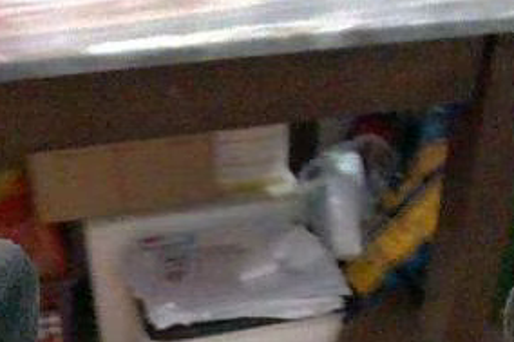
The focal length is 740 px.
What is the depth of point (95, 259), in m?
1.21
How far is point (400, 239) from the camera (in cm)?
117.5
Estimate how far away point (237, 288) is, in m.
1.07
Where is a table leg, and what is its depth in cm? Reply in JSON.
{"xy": [489, 134], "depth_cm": 77.6}
